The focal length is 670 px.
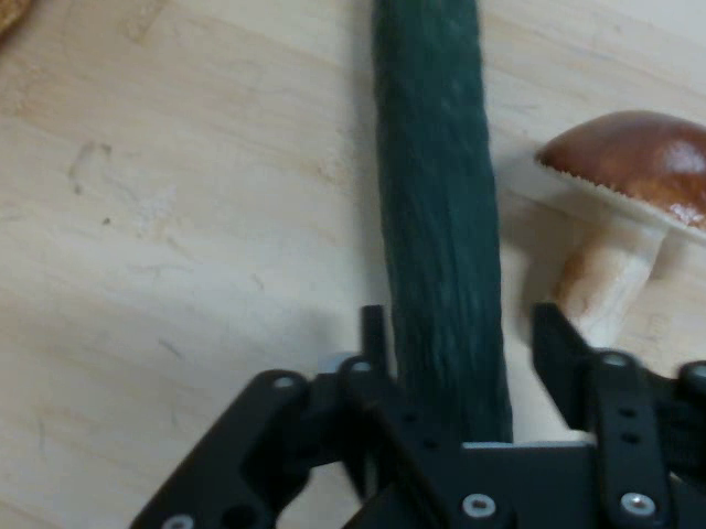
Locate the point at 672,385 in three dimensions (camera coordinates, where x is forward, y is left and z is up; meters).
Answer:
(0.145, -0.069, -0.026)

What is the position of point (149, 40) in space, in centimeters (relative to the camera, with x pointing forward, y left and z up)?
(25.9, 7.9, 8.6)

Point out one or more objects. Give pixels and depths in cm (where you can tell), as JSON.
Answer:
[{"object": "mushroom", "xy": [633, 186], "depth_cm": 20.4}, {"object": "cucumber", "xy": [437, 219]}]

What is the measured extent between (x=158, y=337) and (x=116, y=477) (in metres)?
0.046

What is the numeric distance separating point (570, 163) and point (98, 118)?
16.8 centimetres

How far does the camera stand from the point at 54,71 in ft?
0.828

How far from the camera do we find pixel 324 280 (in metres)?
0.235

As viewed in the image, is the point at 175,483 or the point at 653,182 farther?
the point at 653,182

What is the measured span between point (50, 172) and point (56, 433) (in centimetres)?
9.2

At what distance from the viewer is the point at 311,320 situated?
0.231 meters

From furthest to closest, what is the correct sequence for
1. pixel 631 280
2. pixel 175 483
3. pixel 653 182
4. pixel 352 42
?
pixel 352 42
pixel 631 280
pixel 653 182
pixel 175 483

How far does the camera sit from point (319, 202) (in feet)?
0.801

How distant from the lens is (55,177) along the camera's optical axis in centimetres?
24.0

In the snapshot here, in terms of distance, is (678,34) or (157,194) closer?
(157,194)

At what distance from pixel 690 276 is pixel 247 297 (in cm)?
16.3

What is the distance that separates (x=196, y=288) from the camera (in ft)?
0.760

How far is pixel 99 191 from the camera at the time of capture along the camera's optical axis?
240mm

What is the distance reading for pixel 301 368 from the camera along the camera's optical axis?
22.5 centimetres
